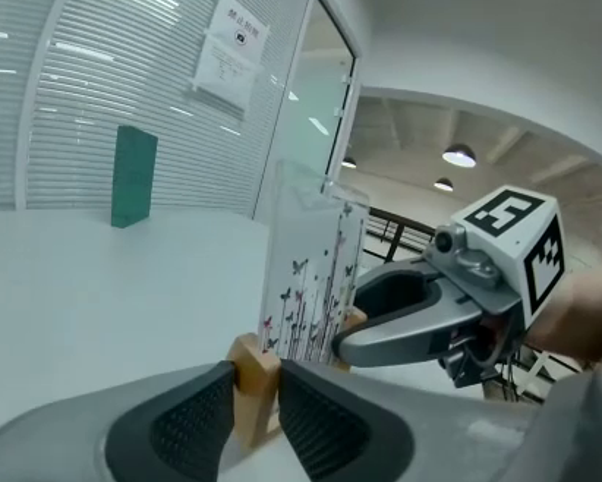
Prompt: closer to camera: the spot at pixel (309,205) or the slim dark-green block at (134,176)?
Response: Going with the spot at pixel (309,205).

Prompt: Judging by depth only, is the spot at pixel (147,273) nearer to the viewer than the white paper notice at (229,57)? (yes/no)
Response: Yes.

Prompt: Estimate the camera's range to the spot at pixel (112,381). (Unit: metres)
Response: It's about 0.130 m away.

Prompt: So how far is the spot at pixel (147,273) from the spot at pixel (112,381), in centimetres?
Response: Around 22.1 cm, point to point.

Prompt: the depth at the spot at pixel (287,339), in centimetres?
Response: It's 11.4 cm away.

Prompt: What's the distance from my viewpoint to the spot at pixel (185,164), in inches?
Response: Roughly 31.7 in.

